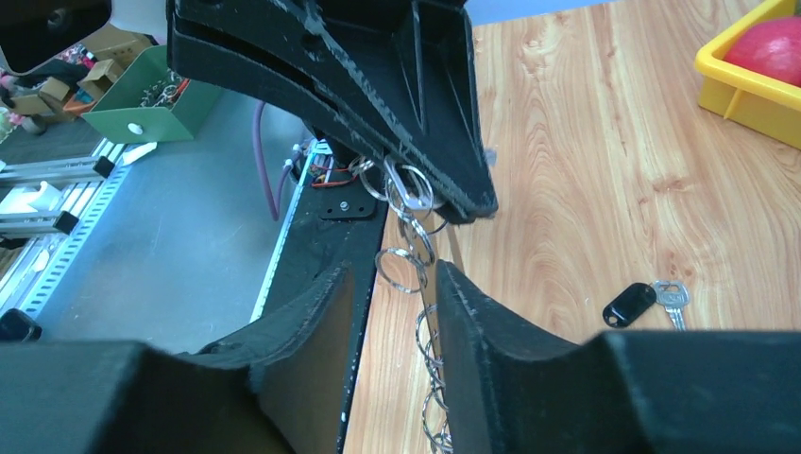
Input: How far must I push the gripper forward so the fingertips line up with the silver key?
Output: 3.5 inches
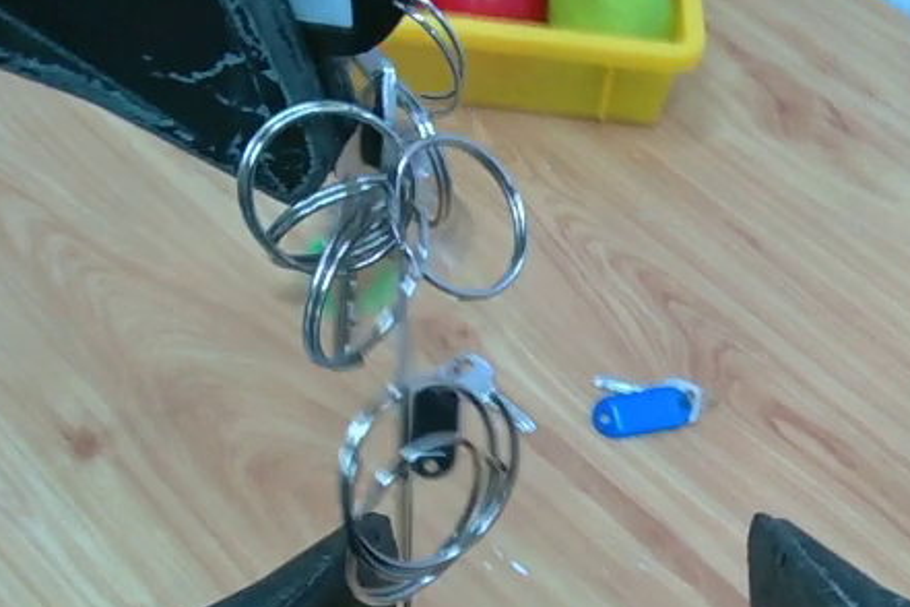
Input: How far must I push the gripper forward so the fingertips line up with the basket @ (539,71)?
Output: 15.2 inches
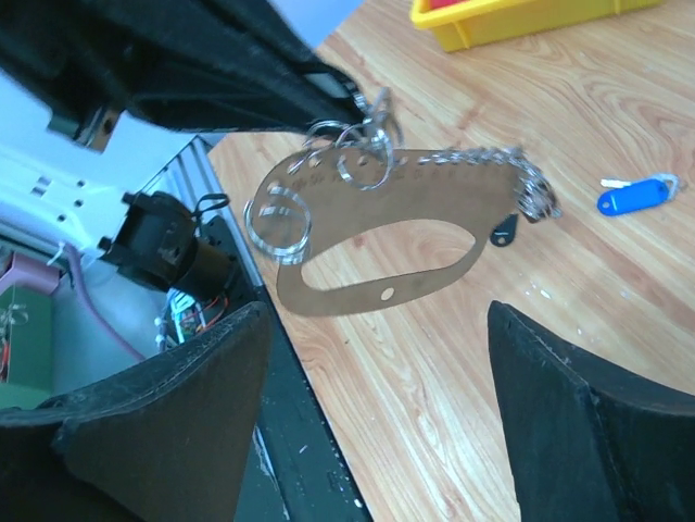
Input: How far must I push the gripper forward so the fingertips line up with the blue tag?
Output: 7.0 inches
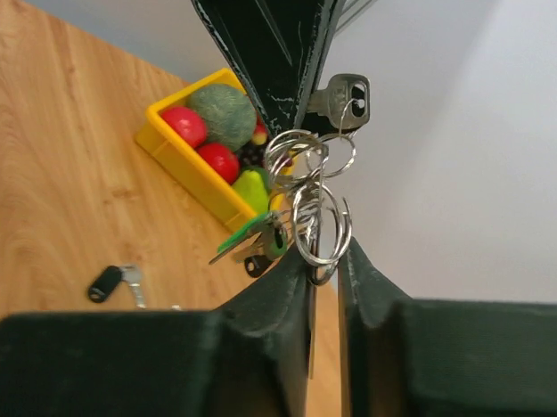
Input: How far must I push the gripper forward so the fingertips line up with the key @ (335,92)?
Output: 2.5 inches
